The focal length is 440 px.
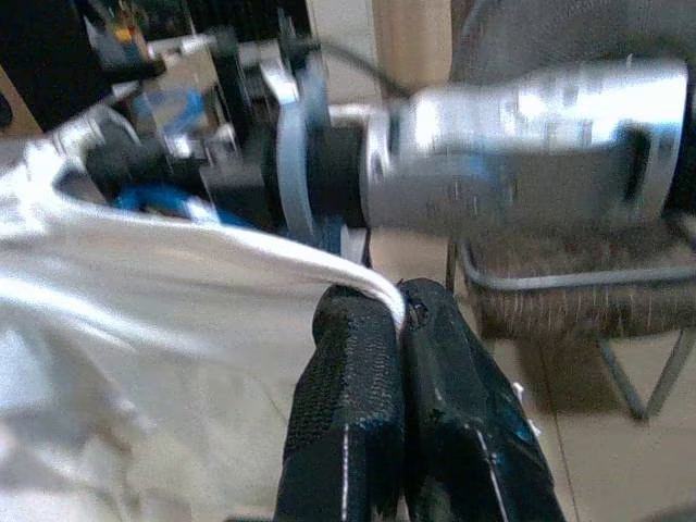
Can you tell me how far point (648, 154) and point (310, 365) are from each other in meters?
0.16

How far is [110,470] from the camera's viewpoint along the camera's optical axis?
0.747 feet

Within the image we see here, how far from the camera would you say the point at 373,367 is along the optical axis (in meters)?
0.07

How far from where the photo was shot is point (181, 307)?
12.4 centimetres

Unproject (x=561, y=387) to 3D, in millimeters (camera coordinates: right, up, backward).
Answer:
(434, -259, -897)

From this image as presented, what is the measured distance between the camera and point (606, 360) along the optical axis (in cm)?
91.2

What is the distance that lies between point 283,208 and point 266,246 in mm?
95

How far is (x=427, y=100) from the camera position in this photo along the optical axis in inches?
7.02

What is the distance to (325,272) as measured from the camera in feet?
0.29

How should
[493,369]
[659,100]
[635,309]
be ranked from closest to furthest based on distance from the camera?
[493,369] → [659,100] → [635,309]

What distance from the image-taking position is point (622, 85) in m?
0.16

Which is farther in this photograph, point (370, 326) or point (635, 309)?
point (635, 309)

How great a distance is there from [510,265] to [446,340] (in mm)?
725

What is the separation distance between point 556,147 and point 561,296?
0.61 metres

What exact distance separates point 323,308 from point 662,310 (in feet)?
2.50

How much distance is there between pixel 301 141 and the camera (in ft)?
0.57

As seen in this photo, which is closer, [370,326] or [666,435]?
[370,326]

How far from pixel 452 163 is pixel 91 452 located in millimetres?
231

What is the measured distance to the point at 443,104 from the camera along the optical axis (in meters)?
0.18

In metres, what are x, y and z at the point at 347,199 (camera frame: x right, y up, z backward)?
(-0.001, 0.026, -0.187)

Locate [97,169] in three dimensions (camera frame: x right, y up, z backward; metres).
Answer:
(-0.119, 0.043, -0.203)

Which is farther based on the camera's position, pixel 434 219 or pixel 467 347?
pixel 434 219

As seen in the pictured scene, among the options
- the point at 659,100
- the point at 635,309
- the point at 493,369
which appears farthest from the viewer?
the point at 635,309
